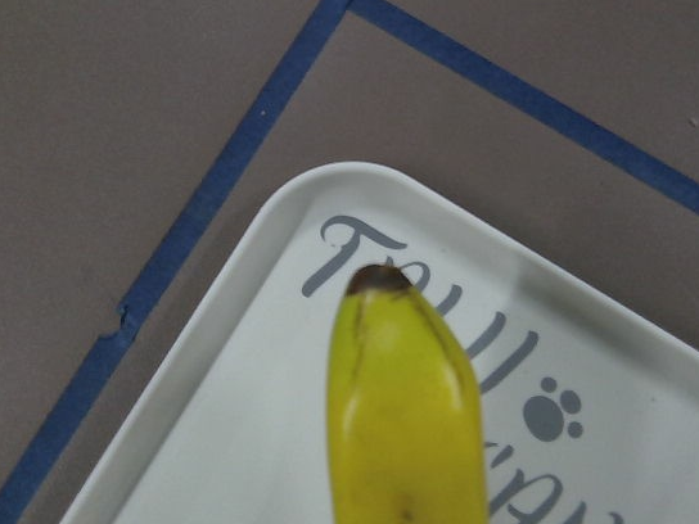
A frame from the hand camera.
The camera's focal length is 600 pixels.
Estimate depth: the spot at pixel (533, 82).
In this image, the depth of the spot at pixel (533, 82) is roughly 20.2 centimetres.
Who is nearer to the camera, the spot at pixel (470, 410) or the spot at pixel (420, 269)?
When the spot at pixel (470, 410) and the spot at pixel (420, 269) are compared by distance to the camera, the closer is the spot at pixel (470, 410).
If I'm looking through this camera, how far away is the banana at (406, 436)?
The camera's distance to the banana at (406, 436) comes out to 13.2 centimetres.
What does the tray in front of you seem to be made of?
Smooth, hard plastic
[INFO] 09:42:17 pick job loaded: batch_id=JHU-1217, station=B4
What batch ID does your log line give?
JHU-1217
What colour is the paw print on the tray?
Grey
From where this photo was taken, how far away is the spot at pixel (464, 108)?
In camera coordinates, the spot at pixel (464, 108) has a depth of 20.1 centimetres.
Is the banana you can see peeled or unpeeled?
The banana is unpeeled.
